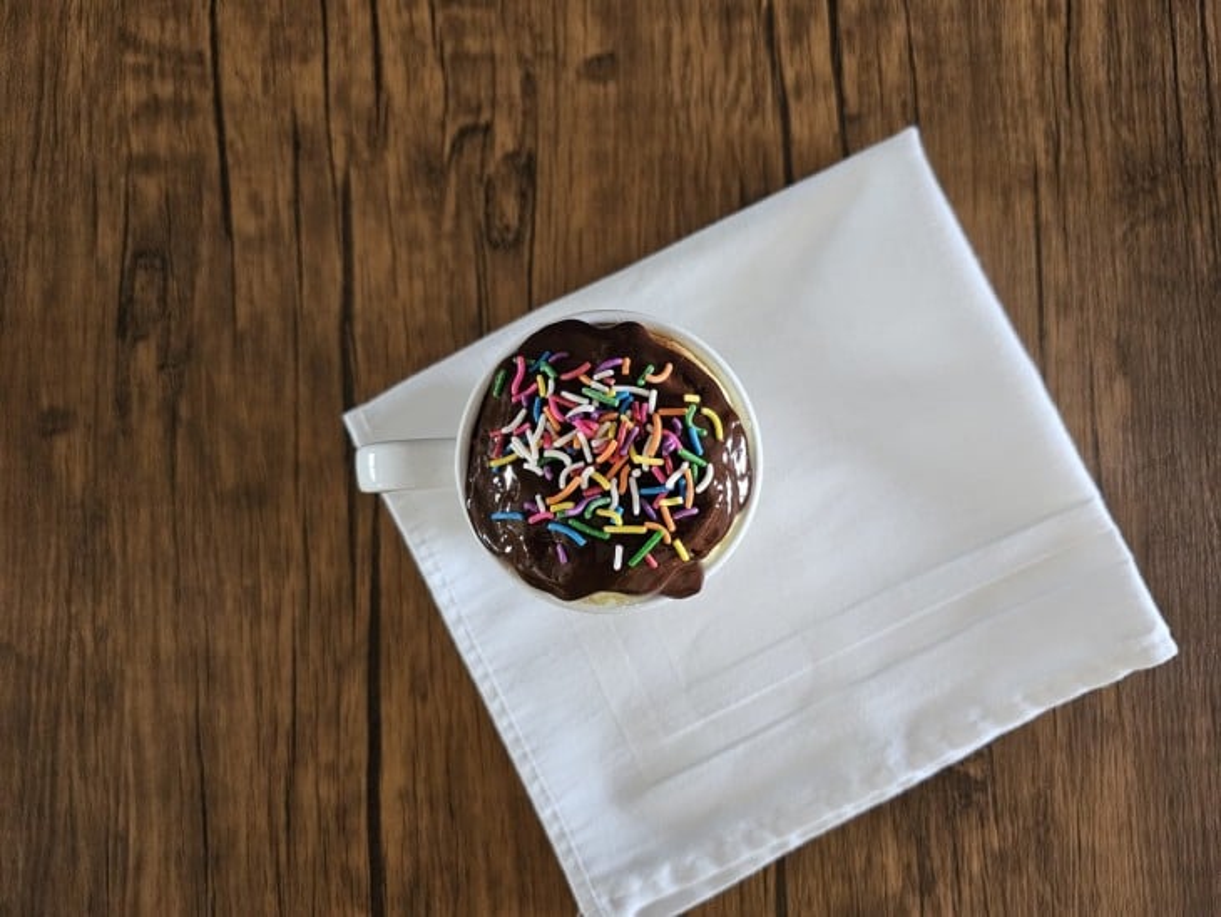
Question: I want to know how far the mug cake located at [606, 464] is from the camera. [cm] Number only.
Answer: 48.0

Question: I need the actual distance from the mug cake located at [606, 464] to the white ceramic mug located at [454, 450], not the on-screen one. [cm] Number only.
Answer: 5.7

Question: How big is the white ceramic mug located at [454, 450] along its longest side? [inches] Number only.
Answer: 4.7

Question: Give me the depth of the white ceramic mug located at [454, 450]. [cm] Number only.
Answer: 51.4

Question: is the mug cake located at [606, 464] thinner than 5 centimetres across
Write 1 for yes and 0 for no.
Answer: 0

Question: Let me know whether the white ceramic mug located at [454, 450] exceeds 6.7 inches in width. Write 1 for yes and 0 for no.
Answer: 0

